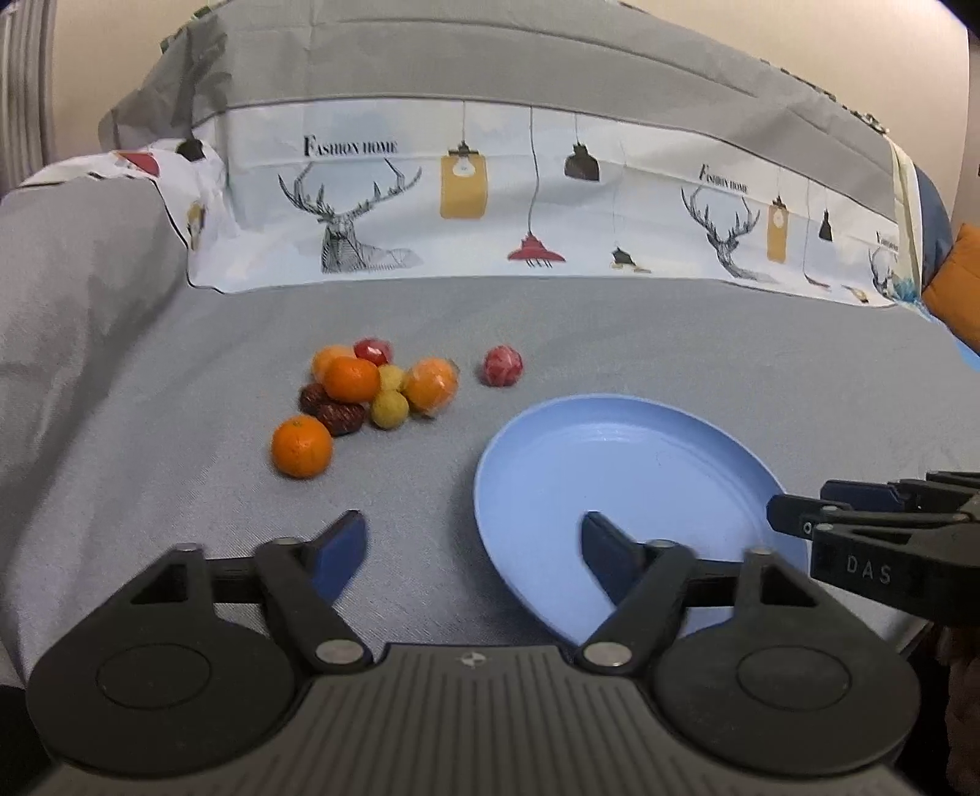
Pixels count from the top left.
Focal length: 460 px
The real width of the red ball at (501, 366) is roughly 0.032 m.
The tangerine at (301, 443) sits 0.264 m from the camera.
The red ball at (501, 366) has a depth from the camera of 0.363 m.
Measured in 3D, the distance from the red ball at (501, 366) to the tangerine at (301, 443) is 0.171 m.
